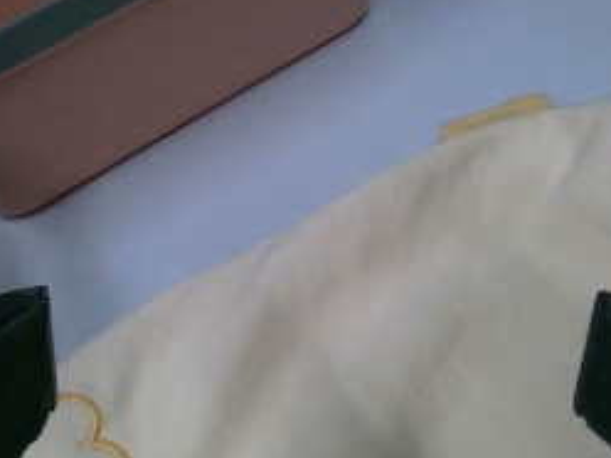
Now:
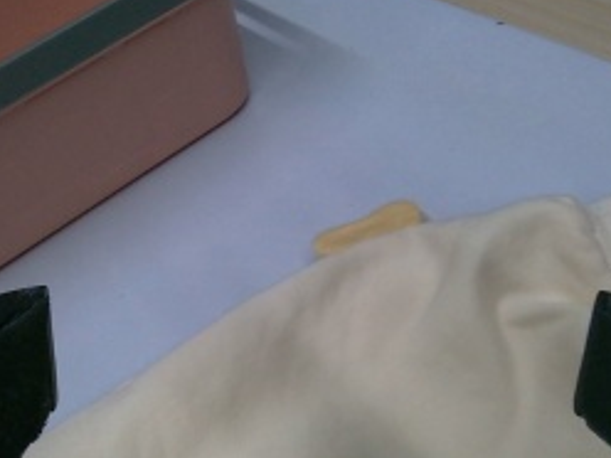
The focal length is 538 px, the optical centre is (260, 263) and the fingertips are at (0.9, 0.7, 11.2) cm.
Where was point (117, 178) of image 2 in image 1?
[242, 77]
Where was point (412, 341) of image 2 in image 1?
[543, 212]
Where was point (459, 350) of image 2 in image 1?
[593, 220]
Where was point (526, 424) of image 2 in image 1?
out of view
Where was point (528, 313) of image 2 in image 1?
out of view
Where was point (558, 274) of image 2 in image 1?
out of view
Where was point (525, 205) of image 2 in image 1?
out of view
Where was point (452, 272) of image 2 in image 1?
[590, 147]
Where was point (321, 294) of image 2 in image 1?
[452, 169]
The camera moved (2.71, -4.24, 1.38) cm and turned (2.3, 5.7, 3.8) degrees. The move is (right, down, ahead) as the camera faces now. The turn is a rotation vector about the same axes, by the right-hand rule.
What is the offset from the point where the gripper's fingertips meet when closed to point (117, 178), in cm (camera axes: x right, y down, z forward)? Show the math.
Same point in image 1: (242, 77)
Lens distortion: small
Without the rotation = (242, 77) rotated by (-2.3, -5.7, -3.8) degrees = (177, 103)
Disparity in y = 103 − 178 = -75 px
Pixels from centre = 103 − 263 = -160 px
Depth = (focal length × move down − pixels from centre × move ahead) ÷ disparity = (538 × (-4.24) − (-160) × 1.38) ÷ (-75) = (-2281.12 − (-220.8)) ÷ (-75) = -2060.32 ÷ (-75) = 27.5 cm
Right of the camera = (x − centre x) × depth ÷ focal length = (117 − 260) × 27.5 ÷ 538 = -7.3 cm
Down from the camera = (y − centre y) × depth ÷ focal length = (178 − 263) × 27.5 ÷ 538 = -4.3 cm
Offset = (right, down, depth) − fingertips = (-7.3, -4.3, 27.5) − (0.9, 0.7, 11.2) = (-8.2, -5.0, 16.3) cm
Is that point where the fingertips would close? no
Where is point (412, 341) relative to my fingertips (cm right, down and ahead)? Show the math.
Same point in image 1: (543, 212)
Lens distortion: small
Without the rotation = (543, 212) rotated by (-2.3, -5.7, -3.8) degrees = (474, 220)
Disparity in y = 220 − 341 = -121 px
Pixels from centre = 220 − 263 = -43 px
Depth = (focal length × move down − pixels from centre × move ahead) ÷ disparity = (538 × (-4.24) − (-43) × 1.38) ÷ (-121) = (-2281.12 − (-59.34)) ÷ (-121) = -2221.78 ÷ (-121) = 18.4 cm
Right of the camera = (x − centre x) × depth ÷ focal length = (412 − 260) × 18.4 ÷ 538 = 5.2 cm
Down from the camera = (y − centre y) × depth ÷ focal length = (341 − 263) × 18.4 ÷ 538 = 2.7 cm
Offset = (right, down, depth) − fingertips = (5.2, 2.7, 18.4) − (0.9, 0.7, 11.2) = (4.3, 2.0, 7.2) cm
Is that point where the fingertips would close? no
